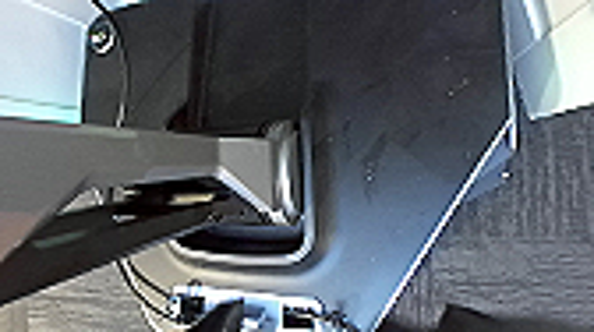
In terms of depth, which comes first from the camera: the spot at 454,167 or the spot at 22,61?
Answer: The spot at 454,167
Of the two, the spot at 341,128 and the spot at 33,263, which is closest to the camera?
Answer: The spot at 33,263
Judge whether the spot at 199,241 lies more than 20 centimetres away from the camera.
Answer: Yep
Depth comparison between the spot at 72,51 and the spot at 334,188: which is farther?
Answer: The spot at 72,51
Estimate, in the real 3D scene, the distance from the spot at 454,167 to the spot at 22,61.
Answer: Approximately 74.0 centimetres
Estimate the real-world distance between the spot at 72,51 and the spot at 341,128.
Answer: Approximately 61.6 centimetres
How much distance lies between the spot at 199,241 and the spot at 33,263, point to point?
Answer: Approximately 32.4 centimetres
